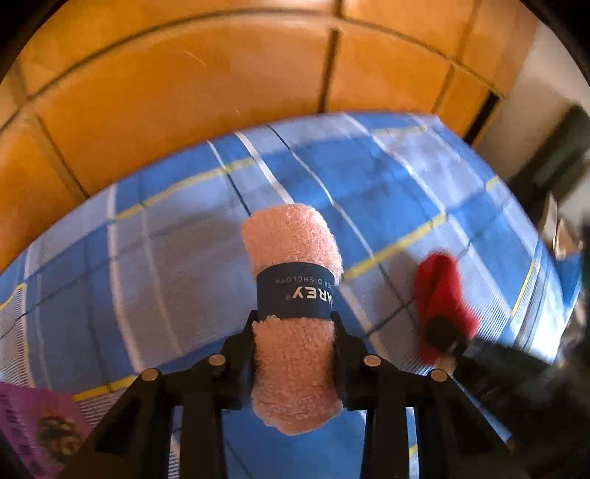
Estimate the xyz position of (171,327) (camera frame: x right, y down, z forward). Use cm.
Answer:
(-7.8, 4.5, 12.6)

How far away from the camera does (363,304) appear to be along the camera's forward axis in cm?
14.4

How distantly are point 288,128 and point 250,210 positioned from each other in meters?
0.123

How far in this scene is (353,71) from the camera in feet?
0.831

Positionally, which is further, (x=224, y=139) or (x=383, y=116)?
(x=383, y=116)

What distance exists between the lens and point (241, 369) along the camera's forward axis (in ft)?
0.238

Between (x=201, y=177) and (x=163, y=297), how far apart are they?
0.109 metres

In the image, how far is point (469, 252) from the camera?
0.568 ft

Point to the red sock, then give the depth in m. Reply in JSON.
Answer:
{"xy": [442, 291], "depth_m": 0.132}

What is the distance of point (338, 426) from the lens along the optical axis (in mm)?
107

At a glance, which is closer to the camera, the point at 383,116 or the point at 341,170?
the point at 341,170

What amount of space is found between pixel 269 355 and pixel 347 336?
34 mm

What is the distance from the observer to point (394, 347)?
132mm

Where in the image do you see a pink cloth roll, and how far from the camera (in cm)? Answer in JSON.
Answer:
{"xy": [291, 243], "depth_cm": 11.5}

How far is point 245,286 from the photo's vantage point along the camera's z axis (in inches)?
5.64

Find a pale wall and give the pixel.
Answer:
[523,92]

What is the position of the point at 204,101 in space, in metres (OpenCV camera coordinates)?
(-0.107, -0.186, 0.208)

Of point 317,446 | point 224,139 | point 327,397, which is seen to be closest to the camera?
point 327,397

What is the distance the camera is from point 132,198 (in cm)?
16.5

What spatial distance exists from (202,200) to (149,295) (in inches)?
3.33

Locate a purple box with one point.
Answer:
(33, 427)
